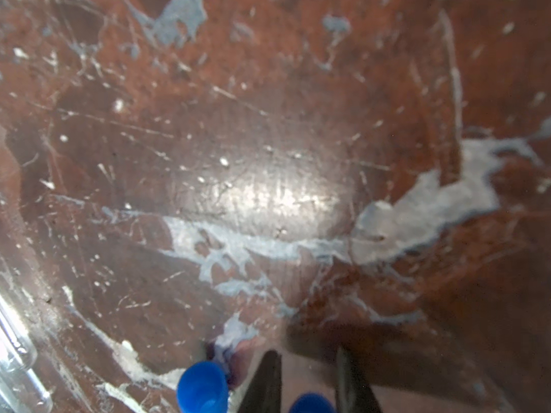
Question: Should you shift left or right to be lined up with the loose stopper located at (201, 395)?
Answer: left

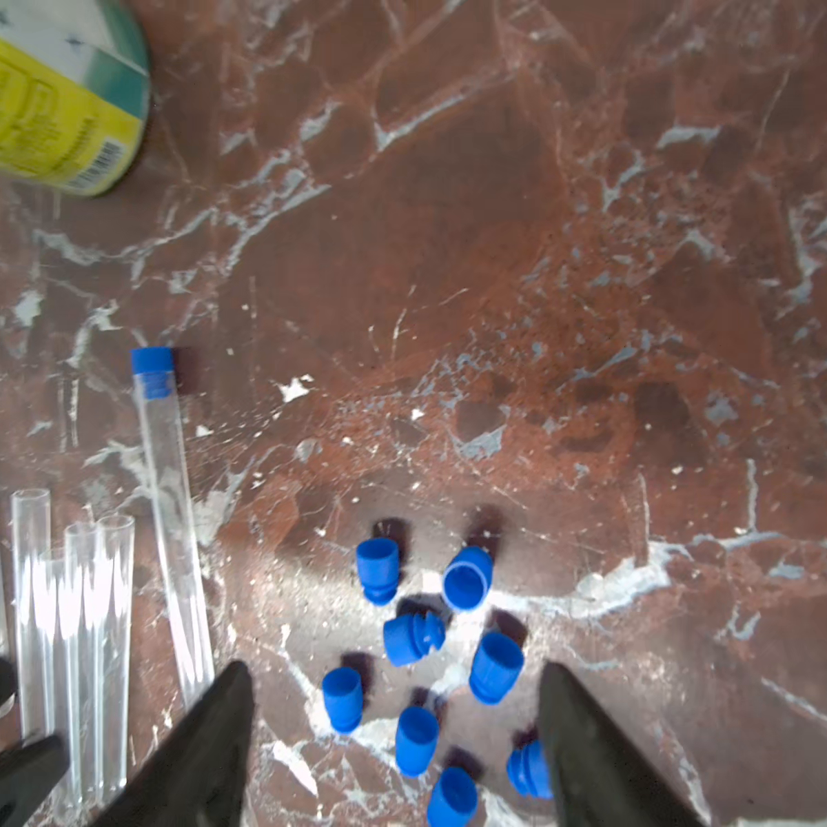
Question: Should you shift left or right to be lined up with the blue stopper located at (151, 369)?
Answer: left

